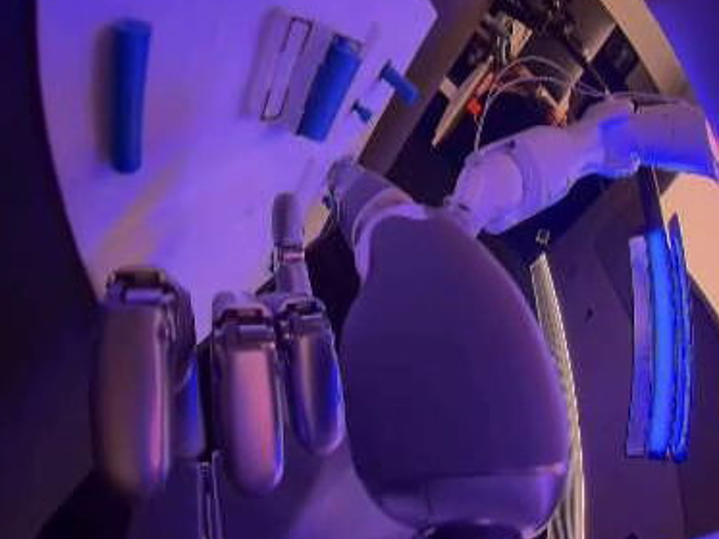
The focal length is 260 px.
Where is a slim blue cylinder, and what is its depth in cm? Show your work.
Location: (340, 66)
Opposite edges: (307, 137), (351, 41)
Apparent span = √((351 - 307)² + (137 - 41)²) = 106 px
Real span ≈ 6.4 cm
Distance from the camera = focal length · real span / apparent span = 260 · 6.4 / 106 = 15.7 cm
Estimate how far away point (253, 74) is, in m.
0.13
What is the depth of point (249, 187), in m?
0.20
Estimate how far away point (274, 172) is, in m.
0.22
